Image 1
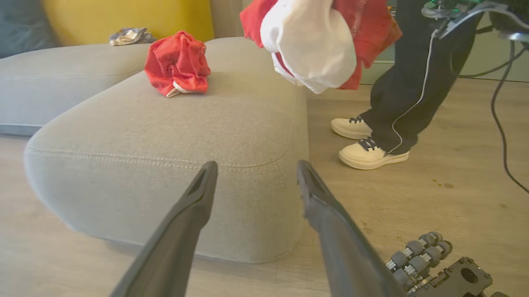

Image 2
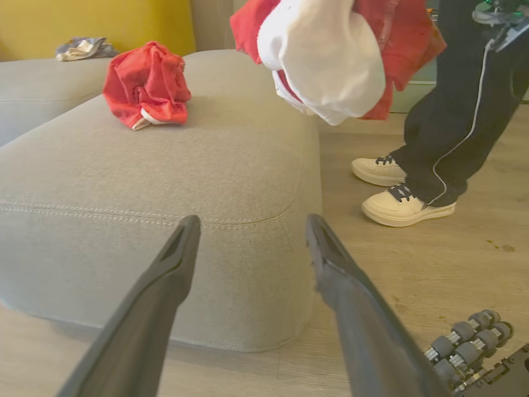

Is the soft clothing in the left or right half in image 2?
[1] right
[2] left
2
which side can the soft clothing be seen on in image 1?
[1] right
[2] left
2
